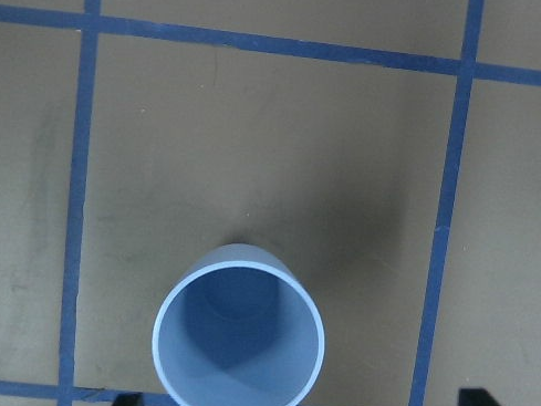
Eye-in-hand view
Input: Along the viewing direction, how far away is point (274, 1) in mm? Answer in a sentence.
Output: From the look of it, point (274, 1) is 315 mm from the camera.
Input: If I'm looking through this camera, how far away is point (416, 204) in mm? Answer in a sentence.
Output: From the viewpoint of this photo, point (416, 204) is 334 mm away.
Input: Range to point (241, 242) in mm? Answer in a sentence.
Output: The depth of point (241, 242) is 330 mm.
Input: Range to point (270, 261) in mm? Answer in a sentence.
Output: Point (270, 261) sits 253 mm from the camera.
